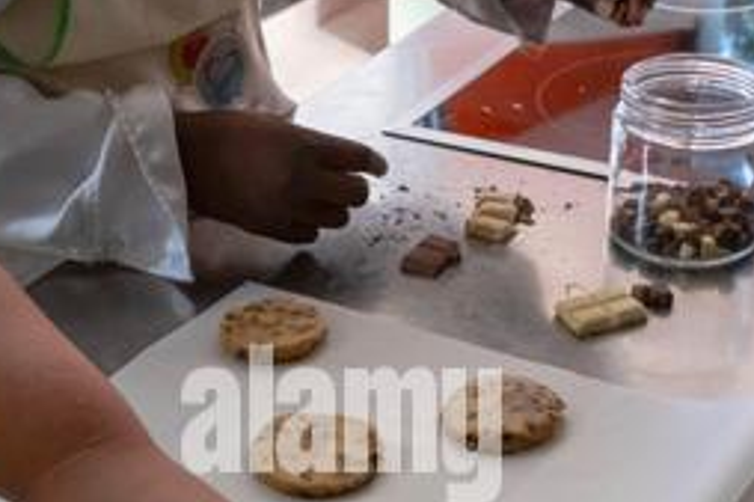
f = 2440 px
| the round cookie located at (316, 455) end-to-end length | 0.2 feet |
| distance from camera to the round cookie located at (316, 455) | 4.0 feet |
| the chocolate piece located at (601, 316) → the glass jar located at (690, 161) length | 0.5 feet |
